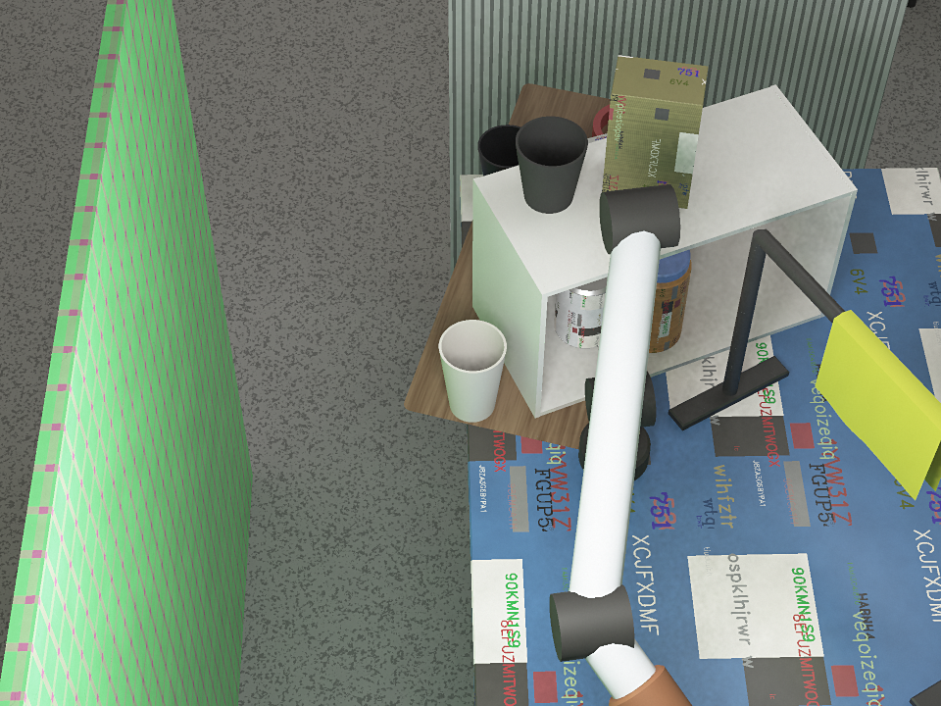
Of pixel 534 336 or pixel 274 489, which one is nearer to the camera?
pixel 534 336

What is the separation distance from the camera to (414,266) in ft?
10.503

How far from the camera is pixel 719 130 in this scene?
2.063 metres

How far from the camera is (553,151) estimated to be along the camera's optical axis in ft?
6.509

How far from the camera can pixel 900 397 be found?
1749 mm

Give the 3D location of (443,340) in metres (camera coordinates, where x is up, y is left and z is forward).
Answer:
(0.014, 0.031, 2.022)

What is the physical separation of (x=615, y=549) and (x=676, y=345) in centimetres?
57.1

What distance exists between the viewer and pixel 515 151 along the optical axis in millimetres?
2306

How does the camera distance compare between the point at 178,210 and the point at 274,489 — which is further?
the point at 274,489

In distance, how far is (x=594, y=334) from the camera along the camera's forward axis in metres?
2.121

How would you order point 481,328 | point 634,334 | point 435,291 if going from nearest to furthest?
1. point 634,334
2. point 481,328
3. point 435,291

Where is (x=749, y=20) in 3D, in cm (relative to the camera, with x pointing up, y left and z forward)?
(48.8, -40.9, 254.1)

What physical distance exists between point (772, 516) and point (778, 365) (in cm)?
21.3

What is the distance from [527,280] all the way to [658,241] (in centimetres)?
25.5

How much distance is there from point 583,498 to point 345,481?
1300mm

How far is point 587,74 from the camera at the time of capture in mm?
2617

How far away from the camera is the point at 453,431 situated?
297.1 cm

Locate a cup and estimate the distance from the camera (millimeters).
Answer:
(550, 162), 1995 millimeters
